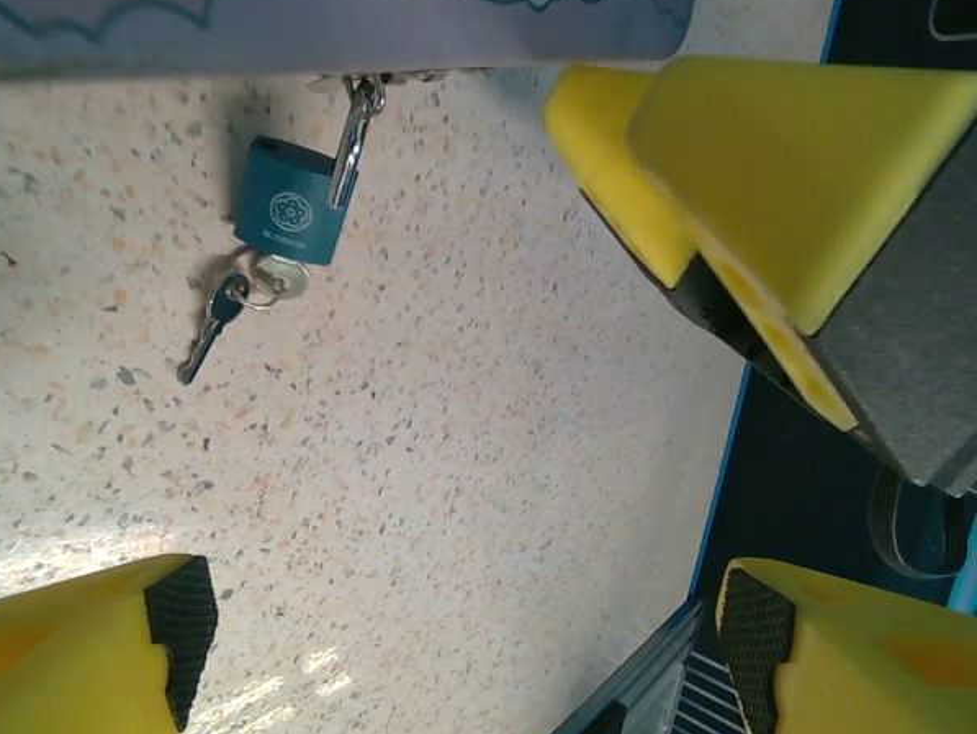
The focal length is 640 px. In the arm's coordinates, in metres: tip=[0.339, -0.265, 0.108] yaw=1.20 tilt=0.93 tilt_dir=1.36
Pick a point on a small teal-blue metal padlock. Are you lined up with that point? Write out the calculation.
Small teal-blue metal padlock: at (287, 208)
Going straight down, the gripper lands at: (136, 417)
Gap right in the picture ~ 0.036 m
Gap up in the picture ~ 0.046 m
Picture right, in the arm's axes = (cos(yaw), sin(yaw)) = (cos(1.20), sin(1.20)) = (0.362, 0.932)
Picture up, in the arm's axes = (-sin(yaw), cos(yaw)) = (-0.932, 0.362)
Move = gap right * picture right + gap up * picture up = 0.036 * (0.362, 0.932) + 0.046 * (-0.932, 0.362) = (-0.030, 0.050) m
Target = tip + move = (0.339, -0.265) + (-0.030, 0.050) = (0.309, -0.215) m
Distance to move = sqrt((-0.030)**2 + 0.050**2) = 0.058 m
Lined up (within 0.02 m)? 0.058 >= 0.02, so no
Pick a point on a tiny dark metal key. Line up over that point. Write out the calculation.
Tiny dark metal key: at (208, 336)
Going straight down, the gripper lands at: (136, 417)
Gap right in the picture ~ 0.020 m
Gap up in the picture ~ 0.015 m
Picture right, in the arm's axes = (cos(yaw), sin(yaw)) = (cos(1.20), sin(1.20)) = (0.362, 0.932)
Picture up, in the arm's axes = (-sin(yaw), cos(yaw)) = (-0.932, 0.362)
Move = gap right * picture right + gap up * picture up = 0.020 * (0.362, 0.932) + 0.015 * (-0.932, 0.362) = (-0.007, 0.024) m
Target = tip + move = (0.339, -0.265) + (-0.007, 0.024) = (0.332, -0.241) m
Distance to move = sqrt((-0.007)**2 + 0.024**2) = 0.025 m
Lined up already (within 0.02 m)? 0.025 >= 0.02, so no
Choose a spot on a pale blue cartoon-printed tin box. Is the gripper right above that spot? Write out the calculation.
Pale blue cartoon-printed tin box: at (308, 4)
Going straight down, the gripper lands at: (136, 417)
Gap right in the picture ~ -0.004 m
Gap up in the picture ~ 0.078 m
Picture right, in the arm's axes = (cos(yaw), sin(yaw)) = (cos(1.20), sin(1.20)) = (0.362, 0.932)
Picture up, in the arm's axes = (-sin(yaw), cos(yaw)) = (-0.932, 0.362)
Move = gap right * picture right + gap up * picture up = -0.004 * (0.362, 0.932) + 0.078 * (-0.932, 0.362) = (-0.074, 0.025) m
Target = tip + move = (0.339, -0.265) + (-0.074, 0.025) = (0.265, -0.240) m
Distance to move = sqrt((-0.074)**2 + 0.025**2) = 0.078 m
Lined up (within 0.02 m)? 0.078 >= 0.02, so no
